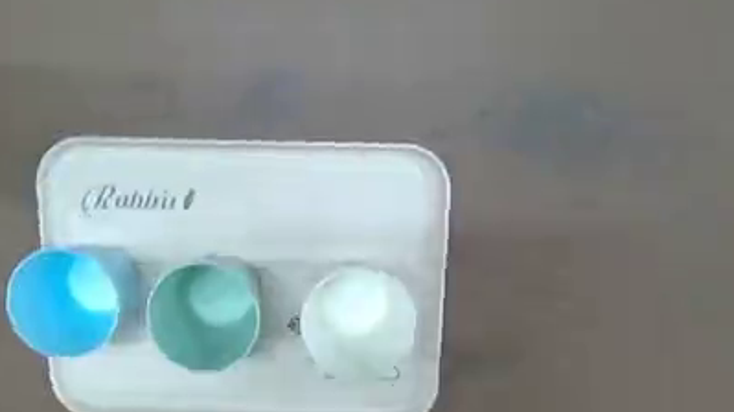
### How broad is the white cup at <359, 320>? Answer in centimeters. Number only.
8.9

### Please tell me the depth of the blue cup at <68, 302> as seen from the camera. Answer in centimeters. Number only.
52.6

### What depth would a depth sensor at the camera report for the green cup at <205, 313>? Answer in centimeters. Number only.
55.0

